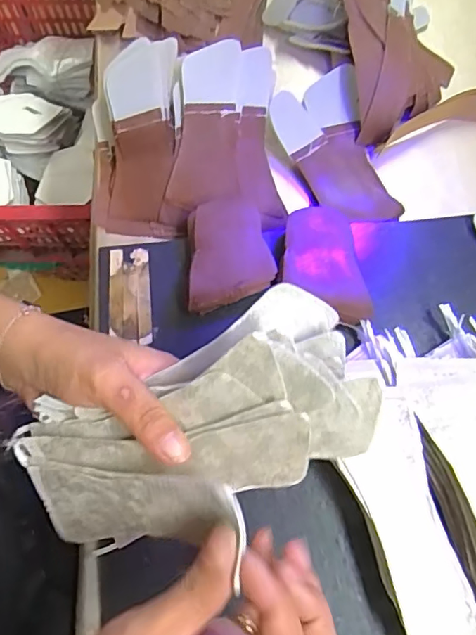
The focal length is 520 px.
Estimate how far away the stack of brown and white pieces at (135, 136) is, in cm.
44.8
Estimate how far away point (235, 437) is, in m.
0.246
